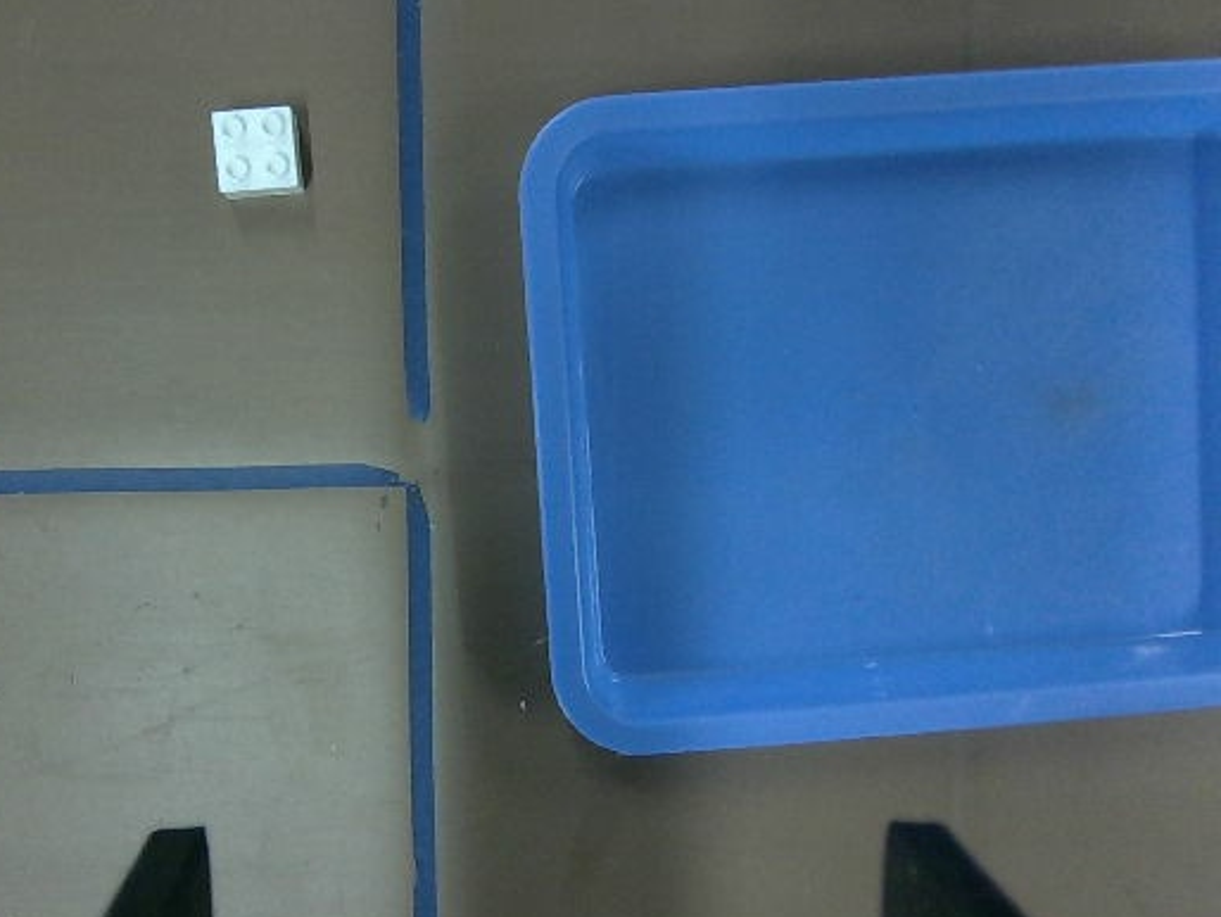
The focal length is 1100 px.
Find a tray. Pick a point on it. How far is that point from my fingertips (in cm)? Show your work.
Where the fingertips would meet: at (552, 836), depth ≈ 16.0 cm
Tray: at (875, 340), depth ≈ 47.1 cm
Ahead = object depth - fingertip depth = 47.1 - 16.0 = 31.1 cm
Right of the fingertips ≈ 16.2 cm
Down from the fingertips ≈ -10.1 cm
Straight-line distance = √(ahead² + right² + down²) = √(31.1² + 16.2² + (-10.1)²) = 36.5 cm
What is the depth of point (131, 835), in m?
0.482
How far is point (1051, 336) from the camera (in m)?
0.473
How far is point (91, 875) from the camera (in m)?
0.483
